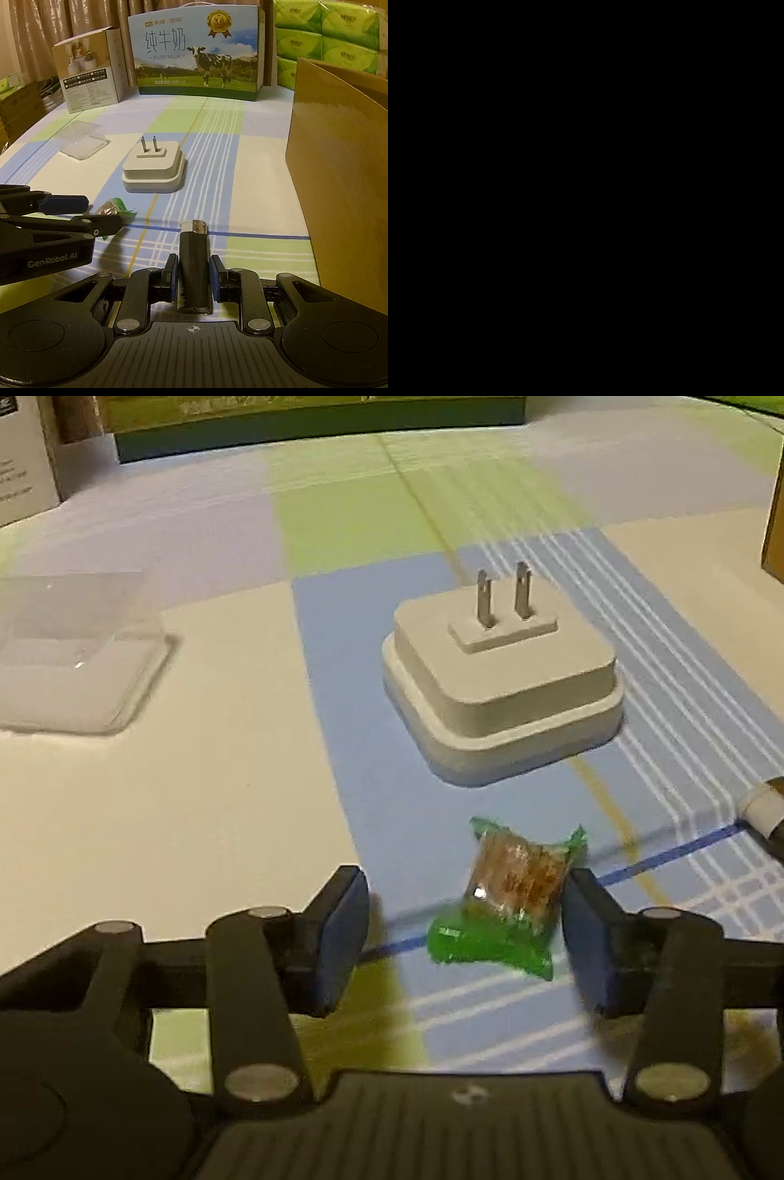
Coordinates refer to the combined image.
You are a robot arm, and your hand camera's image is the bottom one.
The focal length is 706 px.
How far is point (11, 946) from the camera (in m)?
0.15
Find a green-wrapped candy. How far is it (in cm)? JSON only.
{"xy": [511, 899], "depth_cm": 15.5}
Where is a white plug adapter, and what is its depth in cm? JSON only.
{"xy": [501, 678], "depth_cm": 18.9}
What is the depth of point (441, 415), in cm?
41.0
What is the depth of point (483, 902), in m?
0.16
